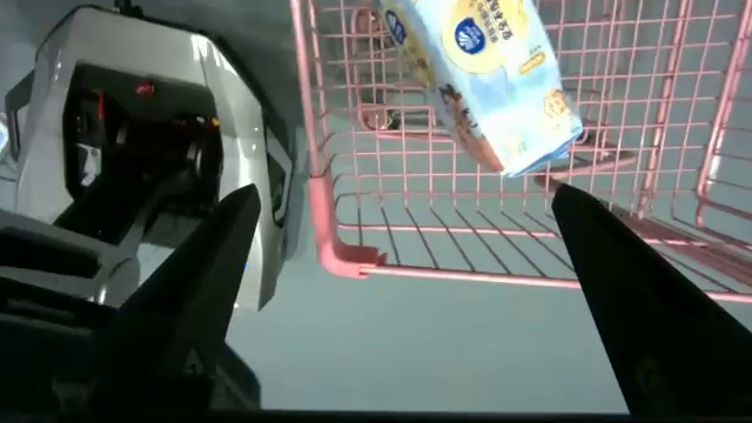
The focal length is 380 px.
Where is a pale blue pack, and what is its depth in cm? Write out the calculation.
Position in the image: (474, 42)
Edge pixels: (429, 96), (550, 47)
Size in the image = sqrt((550 - 429)^2 + (96 - 47)^2) = 131 px
Real size ≈ 9.2 cm
Depth = focal length * real size / size in the image = 380 * 9.2 / 131 = 26.7 cm
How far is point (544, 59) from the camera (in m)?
0.263
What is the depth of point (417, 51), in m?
0.287
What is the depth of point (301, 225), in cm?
109.9
